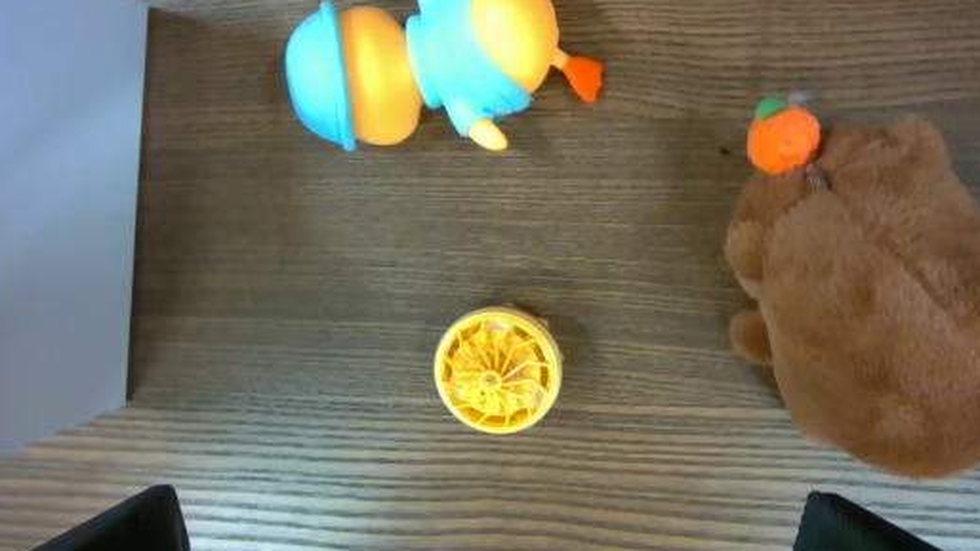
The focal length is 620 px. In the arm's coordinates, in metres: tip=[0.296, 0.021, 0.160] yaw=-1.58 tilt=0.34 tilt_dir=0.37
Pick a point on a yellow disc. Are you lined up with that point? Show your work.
Yellow disc: at (498, 353)
Going straight down, the gripper lands at: (547, 339)
Offset right in the image ≈ -0.019 m
Offset up in the image ≈ -0.007 m
Image right, in the arm's axes = (cos(yaw), sin(yaw)) = (cos(-1.58), sin(-1.58)) = (-0.009, -1.000)
Image up, in the arm's axes = (-sin(yaw), cos(yaw)) = (1.000, -0.009)
Move = offset right × image right + offset up × image up = -0.019 × (-0.009, -1.000) + (-0.007) × (1.000, -0.009) = (-0.007, 0.019) m
Goal = tip + move = (0.296, 0.021) + (-0.007, 0.019) = (0.289, 0.040) m
Distance to move = √((-0.007)² + 0.019²) = 0.02025 m
Lined up (within 0.02 m)? 0.02025 ≥ 0.02, so no
